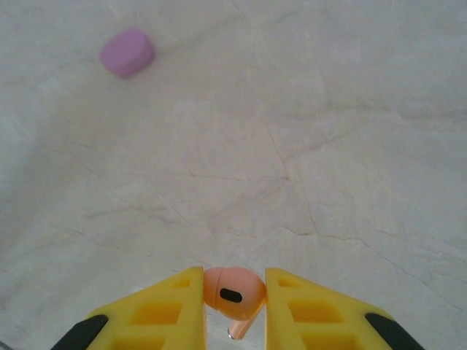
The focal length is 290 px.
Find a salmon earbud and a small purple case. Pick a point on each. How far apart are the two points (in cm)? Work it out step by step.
Salmon earbud: at (234, 291), depth: about 8.3 cm
Small purple case: at (128, 51), depth: about 31.5 cm
Difference across the image: about 20.5 cm
Depth difference = 31.5 - 8.3 = 23.2 cm
Straight-line distance = sqrt(difference across the image^2 + depth difference^2) = sqrt(20.5^2 + 23.2^2) = 31.0 cm
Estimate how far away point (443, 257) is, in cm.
23.2
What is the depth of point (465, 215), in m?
0.232
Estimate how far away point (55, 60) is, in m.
0.375
